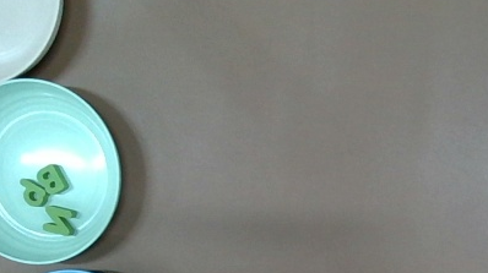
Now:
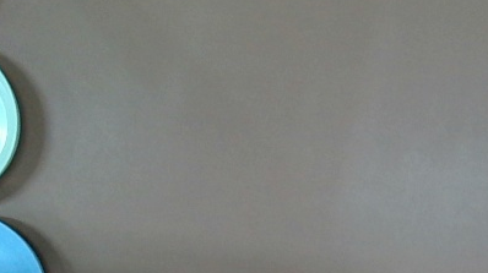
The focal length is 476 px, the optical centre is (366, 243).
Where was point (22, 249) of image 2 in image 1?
out of view
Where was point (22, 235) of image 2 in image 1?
out of view
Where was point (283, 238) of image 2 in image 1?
out of view
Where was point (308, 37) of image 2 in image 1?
[433, 41]
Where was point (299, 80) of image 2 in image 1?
[426, 93]
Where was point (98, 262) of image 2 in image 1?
out of view
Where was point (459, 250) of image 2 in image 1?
out of view
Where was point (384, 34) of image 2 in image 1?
out of view
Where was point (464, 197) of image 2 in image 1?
out of view
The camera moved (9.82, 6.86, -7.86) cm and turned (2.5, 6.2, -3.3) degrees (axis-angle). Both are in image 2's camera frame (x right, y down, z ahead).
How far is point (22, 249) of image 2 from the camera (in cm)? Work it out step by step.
In image 1: out of view, so can't triangulate
Estimated depth ≈ 56.7 cm
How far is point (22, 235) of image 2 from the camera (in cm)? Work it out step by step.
In image 1: out of view, so can't triangulate
Estimated depth ≈ 58.3 cm
